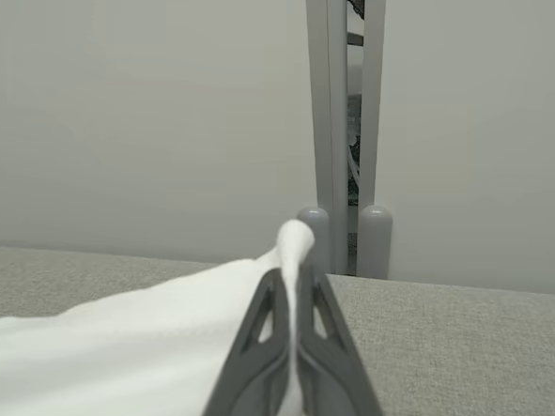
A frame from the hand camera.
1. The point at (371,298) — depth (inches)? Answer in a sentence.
The point at (371,298) sits 9.8 in from the camera.
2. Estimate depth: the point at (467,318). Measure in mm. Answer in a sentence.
The point at (467,318) has a depth from the camera of 225 mm.
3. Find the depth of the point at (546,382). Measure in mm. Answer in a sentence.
From where the picture was taken, the point at (546,382) is about 185 mm away.
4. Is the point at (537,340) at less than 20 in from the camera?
Yes
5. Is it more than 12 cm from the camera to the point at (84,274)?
Yes
